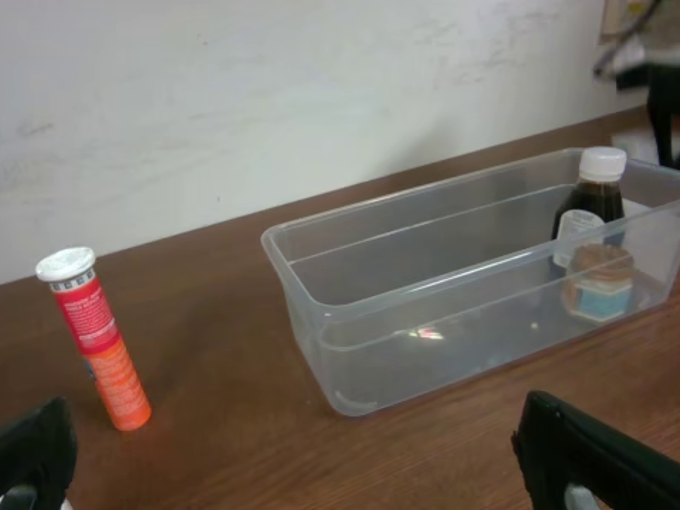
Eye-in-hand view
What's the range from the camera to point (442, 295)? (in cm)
About 28.9 cm

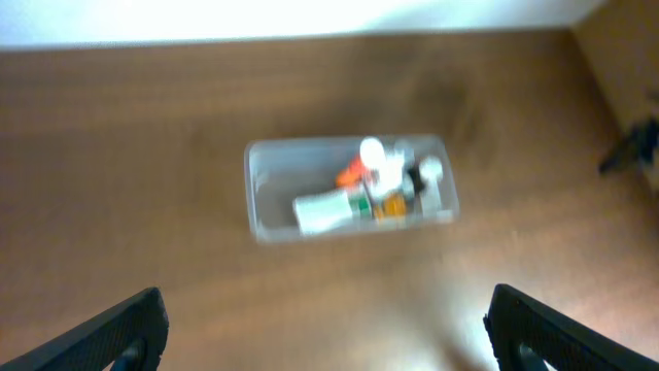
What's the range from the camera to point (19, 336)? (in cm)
About 41.9 cm

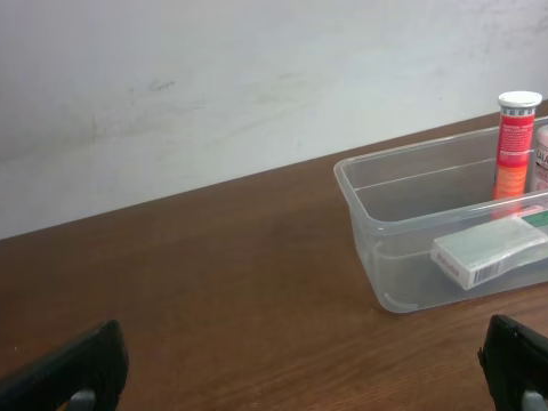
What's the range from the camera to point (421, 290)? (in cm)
About 29.8 cm

